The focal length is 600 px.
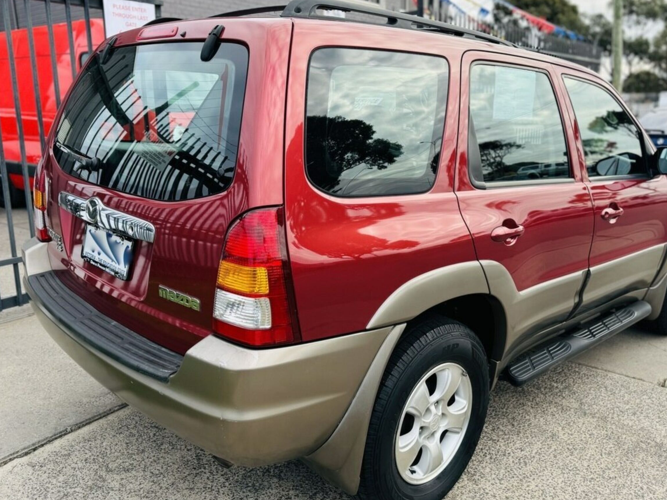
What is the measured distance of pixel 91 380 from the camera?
3.34 metres

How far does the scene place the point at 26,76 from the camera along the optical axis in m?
7.56

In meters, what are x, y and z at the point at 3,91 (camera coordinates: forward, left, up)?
(8.07, 4.49, 2.15)

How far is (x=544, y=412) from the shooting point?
10.3 ft

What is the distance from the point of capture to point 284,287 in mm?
1774

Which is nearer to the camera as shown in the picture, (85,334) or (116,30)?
(85,334)

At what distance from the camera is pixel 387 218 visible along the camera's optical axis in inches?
79.6

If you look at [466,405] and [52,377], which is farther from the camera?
[52,377]

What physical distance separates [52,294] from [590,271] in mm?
2506

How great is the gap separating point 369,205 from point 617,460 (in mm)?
1746

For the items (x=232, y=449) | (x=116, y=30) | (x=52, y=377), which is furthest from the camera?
(x=116, y=30)

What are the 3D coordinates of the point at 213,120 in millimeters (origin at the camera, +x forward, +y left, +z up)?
(1921, 387, 416)

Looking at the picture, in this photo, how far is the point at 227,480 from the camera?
2.52 meters

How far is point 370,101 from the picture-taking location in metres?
2.08

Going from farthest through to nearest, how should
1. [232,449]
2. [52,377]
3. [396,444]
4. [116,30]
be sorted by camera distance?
[116,30] → [52,377] → [396,444] → [232,449]

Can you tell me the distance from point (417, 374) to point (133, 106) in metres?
1.44

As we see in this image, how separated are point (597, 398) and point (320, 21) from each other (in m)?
2.53

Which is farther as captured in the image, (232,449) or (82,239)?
(82,239)

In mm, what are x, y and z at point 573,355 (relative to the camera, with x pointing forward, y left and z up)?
(3020, -1188, -523)

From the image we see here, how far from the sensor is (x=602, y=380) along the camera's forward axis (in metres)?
3.54

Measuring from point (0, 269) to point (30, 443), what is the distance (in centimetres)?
344

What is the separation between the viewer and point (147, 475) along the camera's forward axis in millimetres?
2531

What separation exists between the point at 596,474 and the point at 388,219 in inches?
60.9
